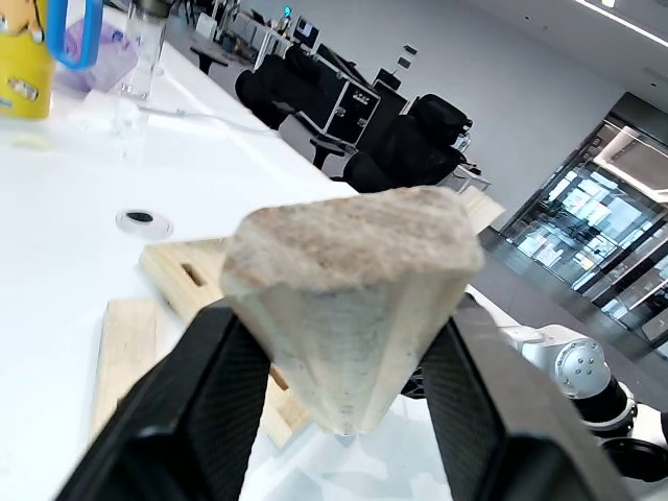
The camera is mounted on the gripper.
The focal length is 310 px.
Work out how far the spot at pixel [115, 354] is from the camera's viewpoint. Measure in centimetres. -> Depth: 24.0 cm.
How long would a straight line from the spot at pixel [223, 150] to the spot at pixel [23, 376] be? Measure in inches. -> Best guess: 22.4 in.
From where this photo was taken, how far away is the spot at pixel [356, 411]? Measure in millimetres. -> Close to 106 mm.
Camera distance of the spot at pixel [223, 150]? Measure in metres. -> About 0.675 m from the camera.
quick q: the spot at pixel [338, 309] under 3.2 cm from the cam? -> Nope
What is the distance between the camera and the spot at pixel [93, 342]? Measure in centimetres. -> I'd estimate 25.2 cm.
